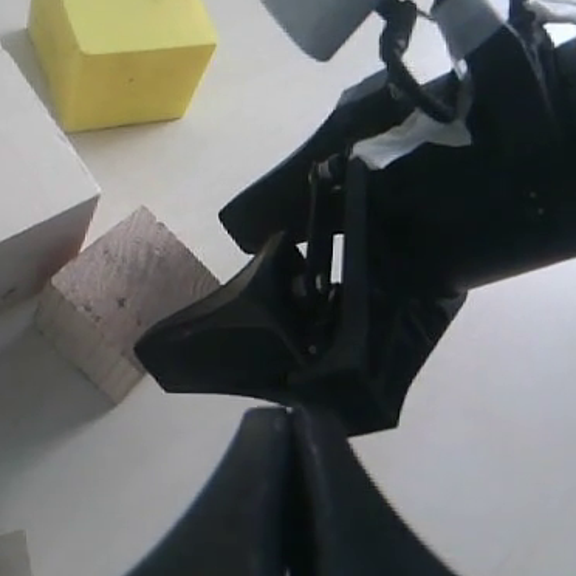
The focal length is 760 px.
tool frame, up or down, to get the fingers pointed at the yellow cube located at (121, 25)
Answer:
up
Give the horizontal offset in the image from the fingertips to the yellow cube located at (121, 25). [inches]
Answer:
left 2.8 inches
